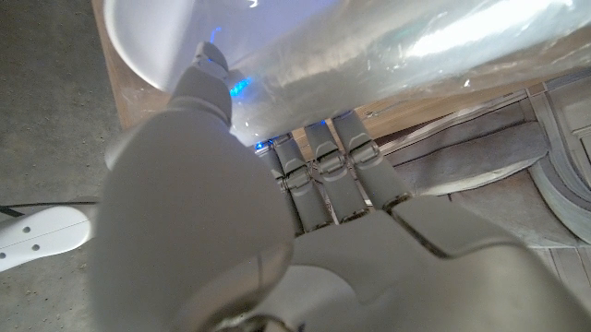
[request] Estimate how far from the lens point (60, 311) is. In metres, please.
[reply] 0.579 m
[request] what is distance of point (377, 107) to the camera
In metres, please.
[reply] 0.435 m
[request] How far does point (444, 153) lie from the point of view of this shot (metres)?
[reply] 0.591 m
[request] Which has the lower depth value, point (457, 105) or point (144, 35)?
[reply] point (144, 35)
[request] I need the actual distance from point (56, 53) to point (482, 187), not the on-screen one. In metres, please.
[reply] 1.294 m
[request] distance from point (60, 311) to point (144, 35) (metres)?
[reply] 0.853 m
[request] For the log: distance between point (377, 107) and point (444, 153) (metres)?
[reply] 0.312 m
